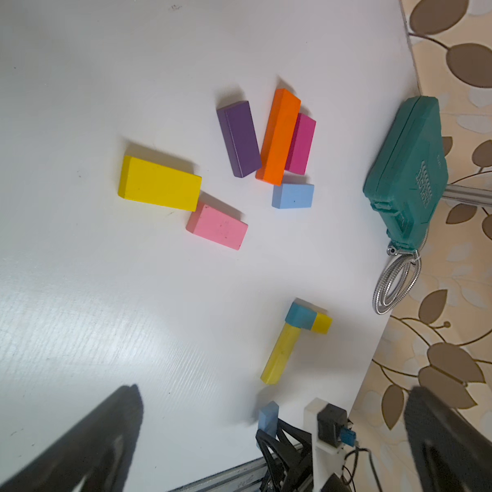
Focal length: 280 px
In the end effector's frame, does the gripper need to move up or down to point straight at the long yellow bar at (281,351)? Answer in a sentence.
For pointing at the long yellow bar at (281,351), the required vertical shift in the tool frame is down.
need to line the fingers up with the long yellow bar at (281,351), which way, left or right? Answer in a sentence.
Compared with the jaws, the long yellow bar at (281,351) is off to the right.
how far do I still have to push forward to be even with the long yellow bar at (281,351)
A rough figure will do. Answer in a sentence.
The remaining forward travel before the fingers are even with the long yellow bar at (281,351) is 24 cm.
